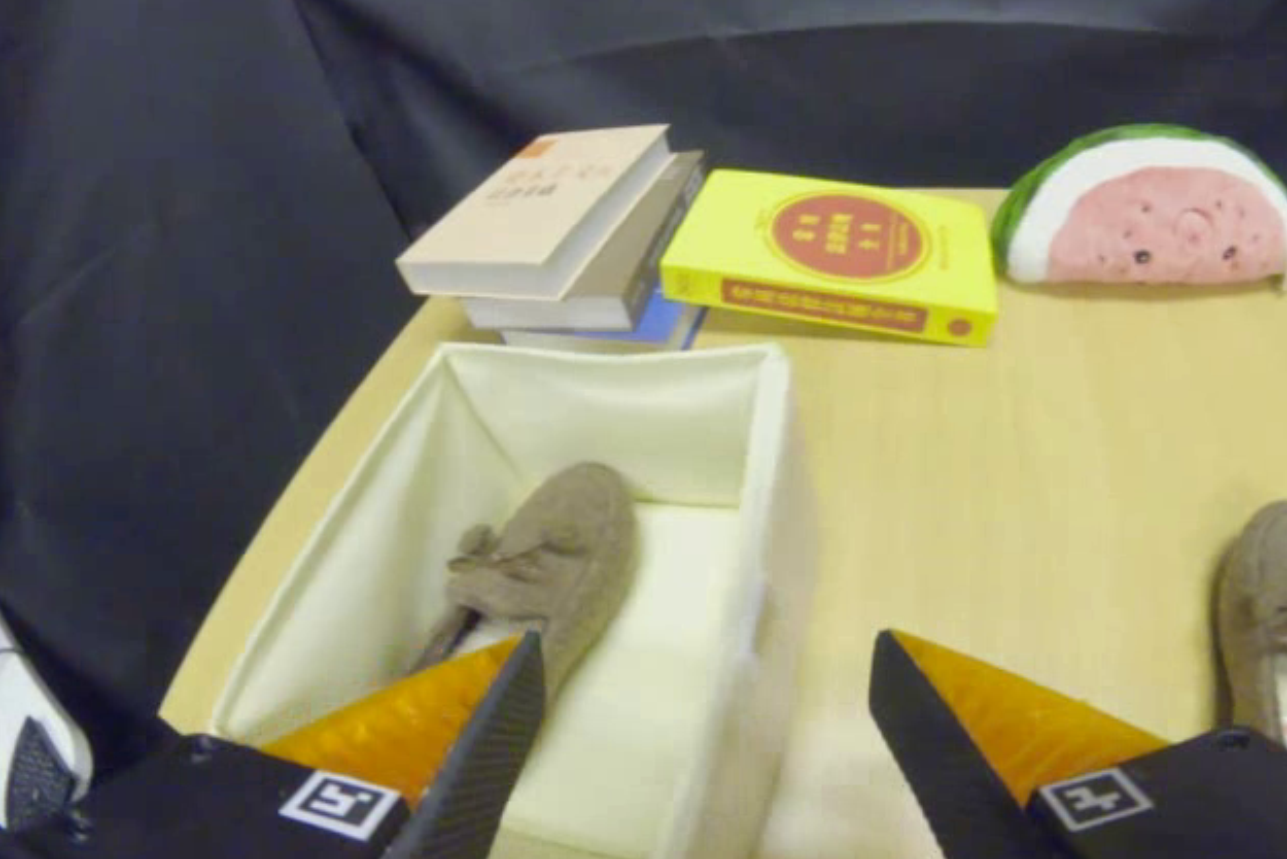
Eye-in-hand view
What's farther from the viewpoint: the cream fabric storage box near column 764, row 567 or the watermelon-slice plush near column 1145, row 209?
=> the watermelon-slice plush
Say how far the table near column 1057, row 464 is from the watermelon-slice plush near column 1145, row 209.
=> 268 mm
I'm wondering how far the cream fabric storage box near column 764, row 567 is from the yellow book near column 835, row 254.
=> 350 mm
